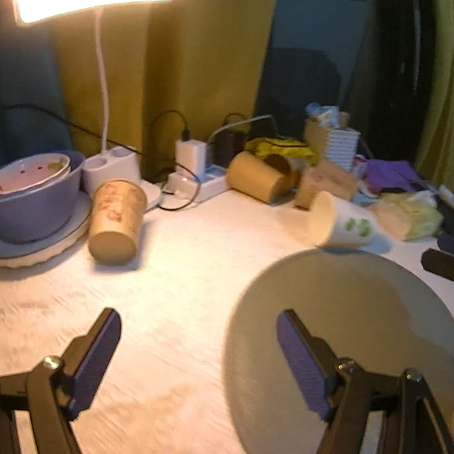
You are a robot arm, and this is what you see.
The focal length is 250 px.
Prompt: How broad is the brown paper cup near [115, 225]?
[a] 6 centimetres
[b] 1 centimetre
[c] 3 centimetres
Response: a

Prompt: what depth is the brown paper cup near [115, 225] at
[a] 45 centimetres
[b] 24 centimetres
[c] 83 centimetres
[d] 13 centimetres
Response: b

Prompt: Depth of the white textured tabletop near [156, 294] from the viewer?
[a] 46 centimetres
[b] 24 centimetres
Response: b

